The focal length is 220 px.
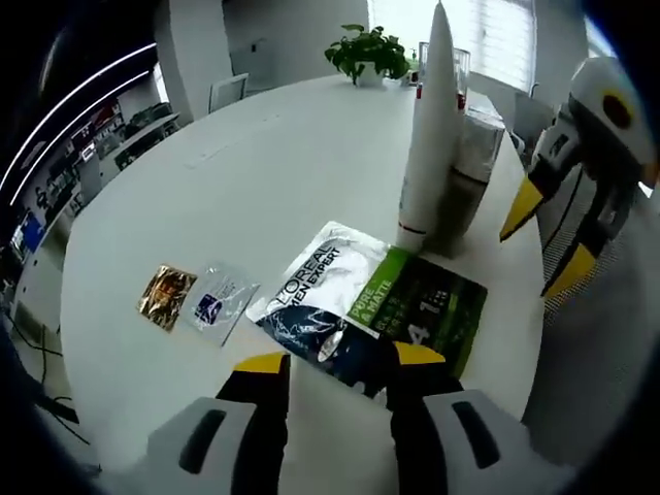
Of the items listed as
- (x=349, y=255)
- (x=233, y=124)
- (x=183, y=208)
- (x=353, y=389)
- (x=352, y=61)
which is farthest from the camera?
(x=352, y=61)

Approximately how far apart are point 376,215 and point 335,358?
0.142 metres

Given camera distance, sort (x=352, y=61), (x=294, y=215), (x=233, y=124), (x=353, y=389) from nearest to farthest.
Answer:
1. (x=353, y=389)
2. (x=294, y=215)
3. (x=233, y=124)
4. (x=352, y=61)

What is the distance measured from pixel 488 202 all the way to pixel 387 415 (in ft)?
0.850

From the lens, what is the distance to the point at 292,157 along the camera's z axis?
0.311m

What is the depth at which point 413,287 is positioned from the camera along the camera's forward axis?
15.8cm

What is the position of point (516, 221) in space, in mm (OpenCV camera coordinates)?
(124, -18, 111)

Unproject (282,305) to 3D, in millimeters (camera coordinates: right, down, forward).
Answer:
(-40, 44, 157)

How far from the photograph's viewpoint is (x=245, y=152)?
1.144ft

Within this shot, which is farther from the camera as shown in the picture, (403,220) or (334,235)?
(334,235)

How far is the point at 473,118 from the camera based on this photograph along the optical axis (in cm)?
9.4

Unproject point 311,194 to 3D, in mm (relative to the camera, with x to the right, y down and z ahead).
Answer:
(-27, -60, 244)

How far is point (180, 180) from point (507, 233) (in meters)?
0.465

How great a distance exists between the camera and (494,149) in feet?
0.318

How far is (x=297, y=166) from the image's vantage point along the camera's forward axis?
29.0 centimetres

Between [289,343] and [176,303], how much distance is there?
11.9 centimetres

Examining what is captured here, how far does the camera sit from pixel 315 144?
1.106 ft

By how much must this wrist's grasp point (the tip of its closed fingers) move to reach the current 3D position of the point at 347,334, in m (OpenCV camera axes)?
(0.011, 0.009, 0.014)

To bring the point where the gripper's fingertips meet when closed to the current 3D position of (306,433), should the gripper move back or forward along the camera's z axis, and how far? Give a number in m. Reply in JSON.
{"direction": "back", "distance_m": 0.027}

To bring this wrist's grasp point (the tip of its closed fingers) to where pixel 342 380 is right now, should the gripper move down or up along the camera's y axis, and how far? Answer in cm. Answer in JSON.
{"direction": "down", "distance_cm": 3.3}

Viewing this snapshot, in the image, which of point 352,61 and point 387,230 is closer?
point 387,230

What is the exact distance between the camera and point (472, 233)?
19.3 centimetres

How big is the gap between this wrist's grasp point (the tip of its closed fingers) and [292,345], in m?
0.034

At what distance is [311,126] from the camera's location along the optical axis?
1.322 feet

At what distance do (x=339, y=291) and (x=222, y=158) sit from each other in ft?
1.142

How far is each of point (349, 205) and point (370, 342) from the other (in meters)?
0.142

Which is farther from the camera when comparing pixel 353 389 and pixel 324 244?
pixel 324 244
